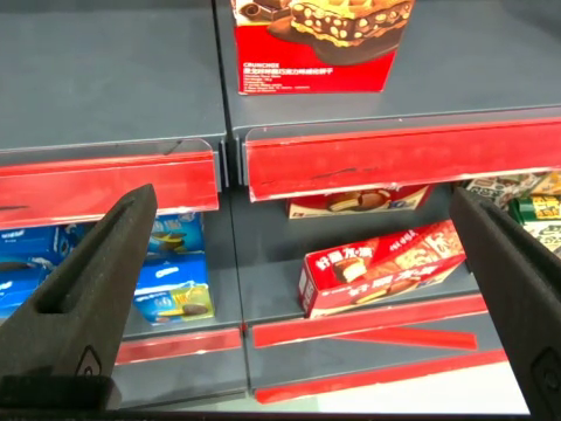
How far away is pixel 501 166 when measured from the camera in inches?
10.29

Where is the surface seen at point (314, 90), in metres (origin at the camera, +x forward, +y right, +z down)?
(0.241, 0.022, -0.076)

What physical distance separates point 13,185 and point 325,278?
1.206ft

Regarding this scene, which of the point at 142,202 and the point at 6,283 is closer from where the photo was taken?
the point at 142,202

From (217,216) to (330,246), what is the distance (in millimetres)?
197

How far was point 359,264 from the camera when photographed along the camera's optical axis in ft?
1.667

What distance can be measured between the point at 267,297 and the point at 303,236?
12.2cm

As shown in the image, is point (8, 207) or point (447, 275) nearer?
point (8, 207)

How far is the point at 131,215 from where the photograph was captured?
0.339ft

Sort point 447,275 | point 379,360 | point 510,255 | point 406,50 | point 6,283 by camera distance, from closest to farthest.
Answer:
point 510,255 → point 406,50 → point 6,283 → point 447,275 → point 379,360

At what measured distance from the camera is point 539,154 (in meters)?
0.261

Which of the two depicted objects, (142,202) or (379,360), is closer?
(142,202)

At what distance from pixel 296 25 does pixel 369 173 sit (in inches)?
4.00

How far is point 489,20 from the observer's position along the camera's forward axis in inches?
11.88

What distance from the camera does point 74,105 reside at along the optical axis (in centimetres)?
23.4

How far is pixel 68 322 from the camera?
72mm

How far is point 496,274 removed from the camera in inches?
3.88

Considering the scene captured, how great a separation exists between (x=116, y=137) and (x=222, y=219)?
0.436 meters

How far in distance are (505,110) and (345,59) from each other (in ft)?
0.375

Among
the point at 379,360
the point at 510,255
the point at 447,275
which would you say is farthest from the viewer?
the point at 379,360

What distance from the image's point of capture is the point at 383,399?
876 millimetres

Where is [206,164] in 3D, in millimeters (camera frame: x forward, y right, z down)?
(226, -44, -27)

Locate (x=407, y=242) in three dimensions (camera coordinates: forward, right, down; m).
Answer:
(0.529, 0.176, 0.045)
